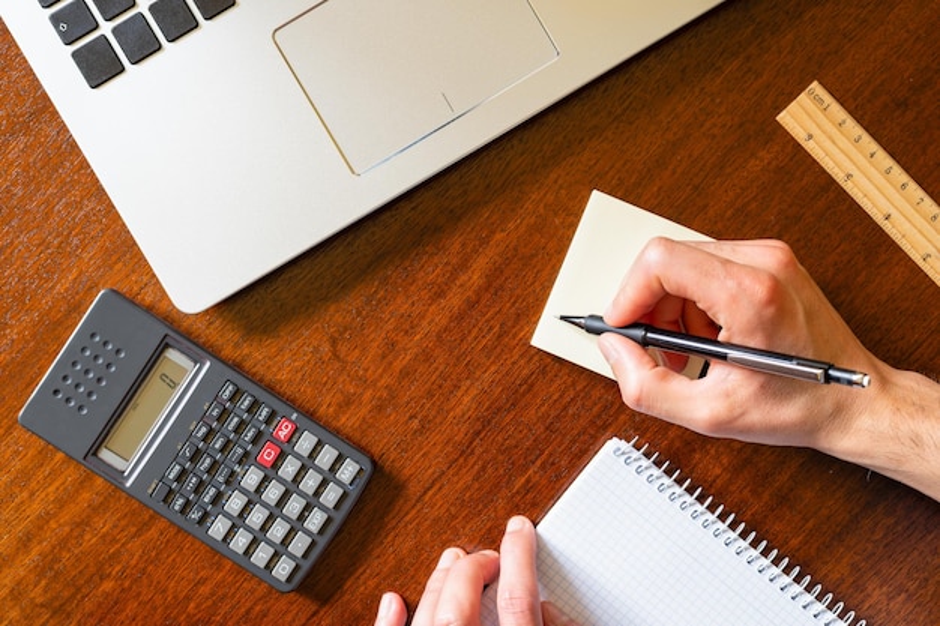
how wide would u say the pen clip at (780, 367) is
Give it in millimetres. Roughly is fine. 6 millimeters
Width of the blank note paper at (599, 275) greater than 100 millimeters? No
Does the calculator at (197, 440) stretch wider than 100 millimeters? No
